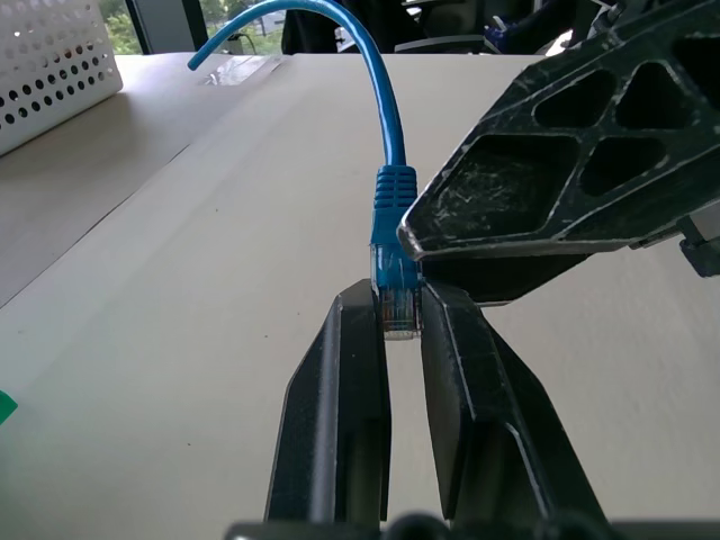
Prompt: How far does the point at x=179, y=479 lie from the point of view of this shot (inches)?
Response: About 6.1 inches

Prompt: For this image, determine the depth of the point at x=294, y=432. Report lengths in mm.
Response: About 60 millimetres

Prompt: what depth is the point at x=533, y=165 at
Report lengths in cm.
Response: About 7.6 centimetres

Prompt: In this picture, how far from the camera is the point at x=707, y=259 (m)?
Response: About 0.080 metres

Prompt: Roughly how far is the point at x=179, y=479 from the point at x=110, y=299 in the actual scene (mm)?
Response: About 117 millimetres

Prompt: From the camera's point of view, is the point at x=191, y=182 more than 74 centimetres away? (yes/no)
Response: No

